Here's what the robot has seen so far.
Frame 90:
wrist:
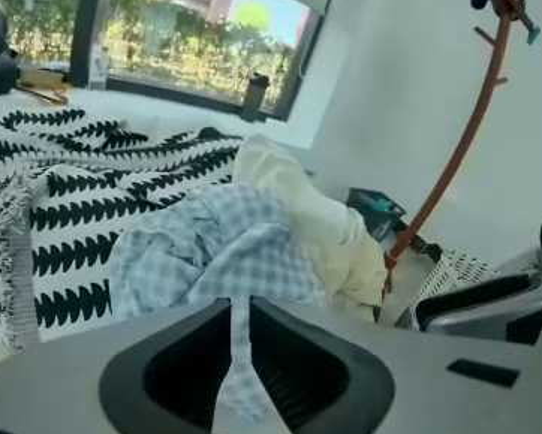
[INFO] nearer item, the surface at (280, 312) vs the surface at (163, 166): the surface at (280, 312)
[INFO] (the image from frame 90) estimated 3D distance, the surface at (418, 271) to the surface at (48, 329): 149.9 cm
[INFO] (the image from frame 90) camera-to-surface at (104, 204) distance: 29.1 cm
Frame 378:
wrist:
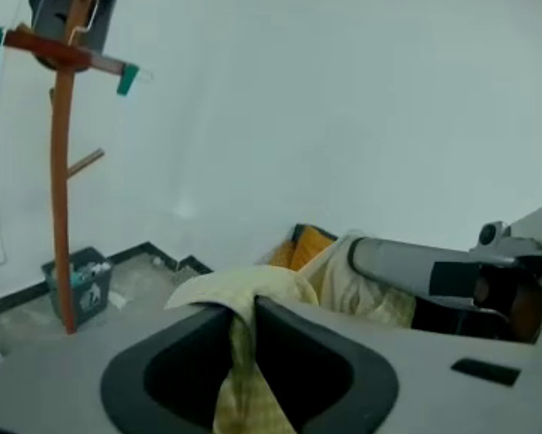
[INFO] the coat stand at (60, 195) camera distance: 32.2 cm
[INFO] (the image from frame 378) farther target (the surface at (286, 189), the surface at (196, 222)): the surface at (196, 222)
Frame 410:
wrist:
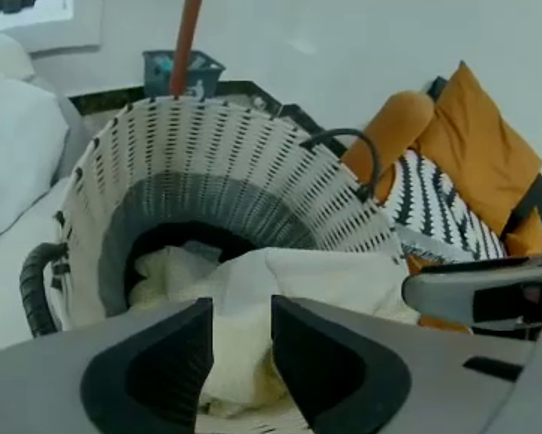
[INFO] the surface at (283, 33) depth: 98.6 cm
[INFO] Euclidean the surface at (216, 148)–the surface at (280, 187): 13.6 cm
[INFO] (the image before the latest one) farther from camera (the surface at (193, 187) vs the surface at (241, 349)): the surface at (193, 187)
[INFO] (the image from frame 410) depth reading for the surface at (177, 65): 38.1 cm
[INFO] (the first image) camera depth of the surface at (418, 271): 120.1 cm
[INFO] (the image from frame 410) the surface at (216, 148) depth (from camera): 36.8 cm
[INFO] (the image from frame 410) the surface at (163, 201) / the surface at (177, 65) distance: 29.0 cm
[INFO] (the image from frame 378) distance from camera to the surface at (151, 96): 86.3 cm
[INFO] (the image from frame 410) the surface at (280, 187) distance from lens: 41.4 cm
